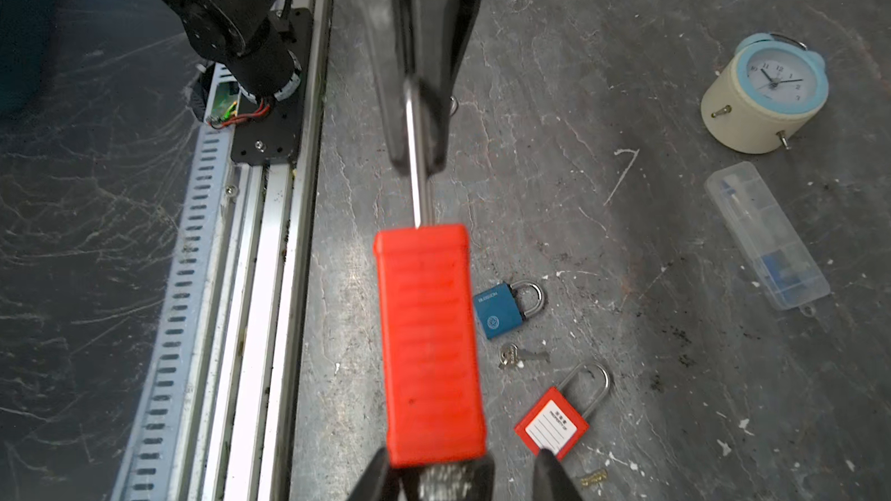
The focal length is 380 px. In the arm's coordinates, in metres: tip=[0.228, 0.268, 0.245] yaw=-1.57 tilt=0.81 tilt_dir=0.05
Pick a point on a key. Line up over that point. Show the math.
Key: at (594, 479)
Where the gripper would land: (460, 463)
Offset right in the image: about 0.092 m
Offset up in the image: about -0.045 m
Image right, in the arm's axes = (cos(yaw), sin(yaw)) = (cos(-1.57), sin(-1.57)) = (0.001, -1.000)
Image up, in the arm's axes = (-sin(yaw), cos(yaw)) = (1.000, 0.001)
Move = offset right * image right + offset up * image up = 0.092 * (0.001, -1.000) + (-0.045) * (1.000, 0.001) = (-0.045, -0.092) m
Target = tip + move = (0.228, 0.268) + (-0.045, -0.092) = (0.183, 0.176) m
Distance to move = sqrt((-0.045)^2 + (-0.092)^2) = 0.102 m
Lined up already (within 0.02 m)? 0.102 >= 0.02, so no
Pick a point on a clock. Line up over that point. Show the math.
Clock: at (768, 92)
Where the gripper would land: (460, 463)
Offset right in the image: about 0.263 m
Offset up in the image: about 0.249 m
Image right, in the arm's axes = (cos(yaw), sin(yaw)) = (cos(-1.57), sin(-1.57)) = (0.001, -1.000)
Image up, in the arm's axes = (-sin(yaw), cos(yaw)) = (1.000, 0.001)
Move = offset right * image right + offset up * image up = 0.263 * (0.001, -1.000) + 0.249 * (1.000, 0.001) = (0.249, -0.263) m
Target = tip + move = (0.228, 0.268) + (0.249, -0.263) = (0.477, 0.005) m
Distance to move = sqrt(0.249^2 + (-0.263)^2) = 0.362 m
Lined up already (within 0.02 m)? 0.362 >= 0.02, so no
